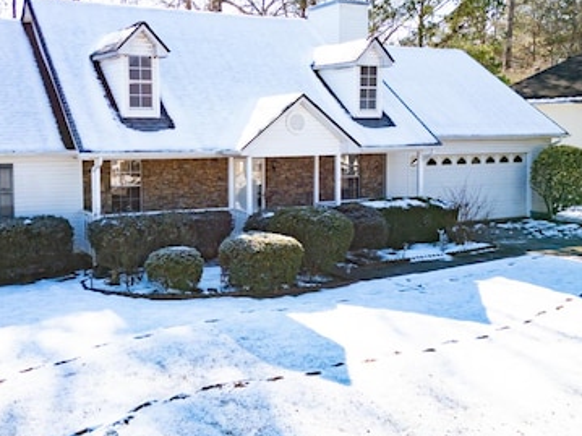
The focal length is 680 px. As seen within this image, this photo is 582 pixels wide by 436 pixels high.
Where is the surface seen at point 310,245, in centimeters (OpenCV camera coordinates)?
(38, 55, 1372)

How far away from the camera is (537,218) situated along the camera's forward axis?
22.0 metres

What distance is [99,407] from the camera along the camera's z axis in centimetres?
706

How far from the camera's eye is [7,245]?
1280 centimetres

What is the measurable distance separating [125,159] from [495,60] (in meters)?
20.3

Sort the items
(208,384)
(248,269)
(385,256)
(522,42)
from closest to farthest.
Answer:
(208,384) < (248,269) < (385,256) < (522,42)

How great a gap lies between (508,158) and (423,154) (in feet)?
12.9

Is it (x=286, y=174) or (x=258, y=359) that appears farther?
(x=286, y=174)

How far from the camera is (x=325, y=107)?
17924mm

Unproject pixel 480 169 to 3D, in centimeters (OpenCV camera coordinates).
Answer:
(570, -148, 2091)

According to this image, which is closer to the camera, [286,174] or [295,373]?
[295,373]

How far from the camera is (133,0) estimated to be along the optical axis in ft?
92.6

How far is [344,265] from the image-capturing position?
1484cm

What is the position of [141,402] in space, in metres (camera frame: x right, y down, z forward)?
(-1.59, 1.96, 7.21)

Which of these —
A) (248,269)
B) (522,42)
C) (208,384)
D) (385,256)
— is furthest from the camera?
(522,42)

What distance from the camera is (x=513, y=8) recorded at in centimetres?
3558

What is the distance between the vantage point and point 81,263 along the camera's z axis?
14.0 m

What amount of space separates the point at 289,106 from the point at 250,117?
1.29 m

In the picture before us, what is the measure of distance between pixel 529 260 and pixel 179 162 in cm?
814

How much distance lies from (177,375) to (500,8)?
87.6 ft

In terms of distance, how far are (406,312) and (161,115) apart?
301 inches

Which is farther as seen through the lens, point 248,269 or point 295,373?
point 248,269

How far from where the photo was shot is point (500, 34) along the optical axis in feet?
125
